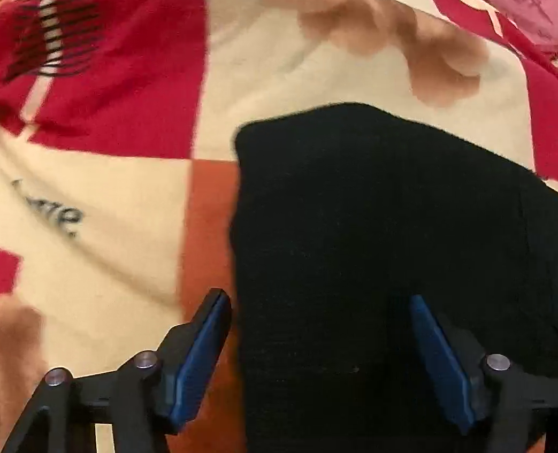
**Question:** How far from the camera would you say point <444, 245> is? Use a full sentence.
**Answer:** Along the camera's viewing axis, point <444, 245> is 123 mm out.

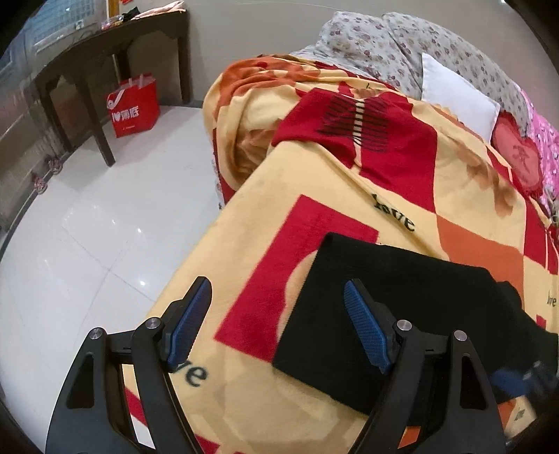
**Question:** How far from the camera would you say point <377, 138> is? Use a full sentence.
**Answer:** Along the camera's viewing axis, point <377, 138> is 266 mm out.

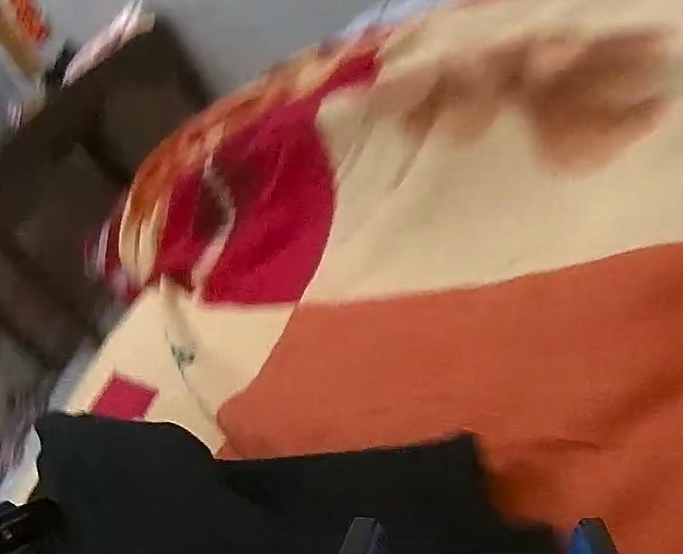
**Question:** How far from the camera would you say point <150, 204> is? Use a full sentence.
**Answer:** Along the camera's viewing axis, point <150, 204> is 638 mm out.

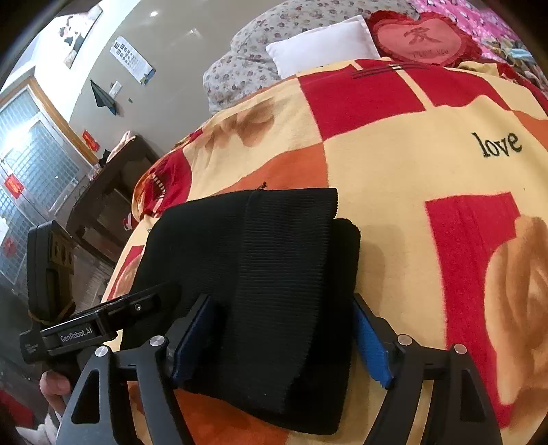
**Question:** How far from the camera would you say point <371, 359> is? Use a full sentence.
**Answer:** Along the camera's viewing axis, point <371, 359> is 75 mm out.

